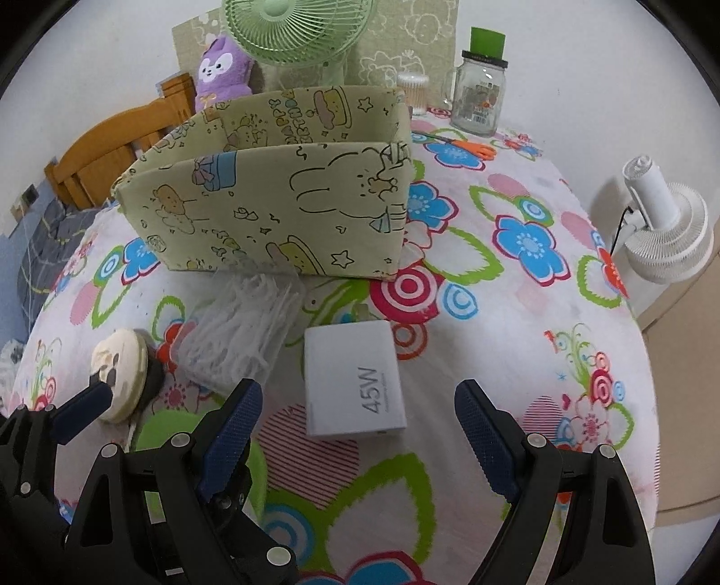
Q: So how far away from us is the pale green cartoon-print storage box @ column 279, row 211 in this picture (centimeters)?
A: 13.6 centimeters
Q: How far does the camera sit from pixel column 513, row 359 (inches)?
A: 6.0 inches
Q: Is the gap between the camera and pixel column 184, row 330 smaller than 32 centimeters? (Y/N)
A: Y
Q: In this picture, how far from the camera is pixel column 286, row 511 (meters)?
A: 0.111 meters
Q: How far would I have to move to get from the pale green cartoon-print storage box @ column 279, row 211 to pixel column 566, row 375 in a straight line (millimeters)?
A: 205 millimeters
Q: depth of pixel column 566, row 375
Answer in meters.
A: 0.143 meters
